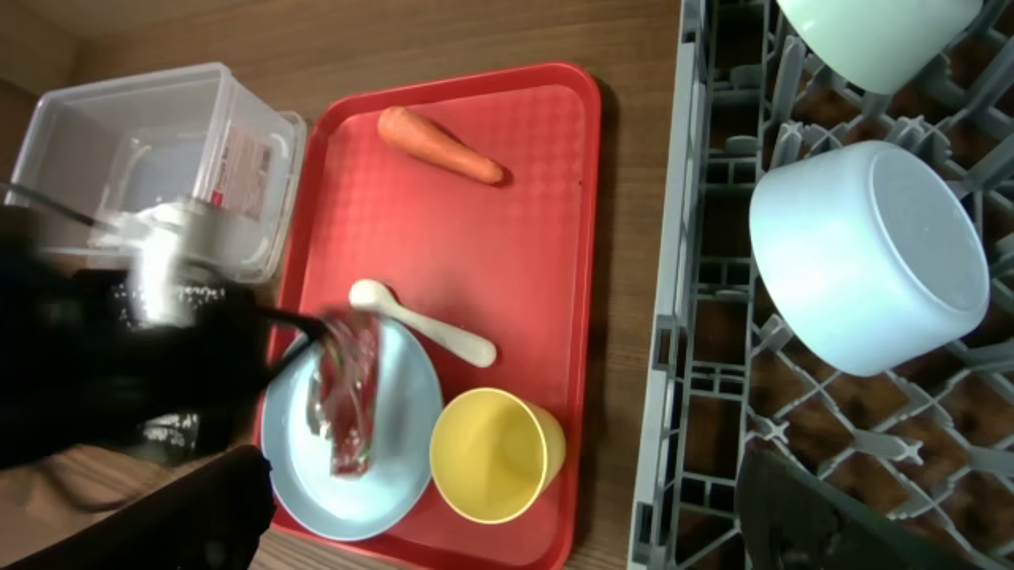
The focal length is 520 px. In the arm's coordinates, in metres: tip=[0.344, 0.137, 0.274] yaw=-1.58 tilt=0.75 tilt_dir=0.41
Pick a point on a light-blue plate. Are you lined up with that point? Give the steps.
Light-blue plate: pixel (343, 507)
Where the gripper would land, going straight down: (650, 429)
Error right in the image: about -0.253 m
Error up in the image: about -0.066 m
Image right, in the arm's axes = (cos(yaw), sin(yaw)) = (cos(-1.58), sin(-1.58)) = (-0.009, -1.000)
Image up, in the arm's axes = (-sin(yaw), cos(yaw)) = (1.000, -0.009)
Move = error right * image right + error up * image up = -0.253 * (-0.009, -1.000) + (-0.066) * (1.000, -0.009) = (-0.064, 0.254) m
Goal = tip + move = (0.344, 0.137) + (-0.064, 0.254) = (0.280, 0.391) m
Distance to move = sqrt((-0.064)^2 + 0.254^2) = 0.262 m
Lined up (within 0.02 m)? 0.262 >= 0.02, so no
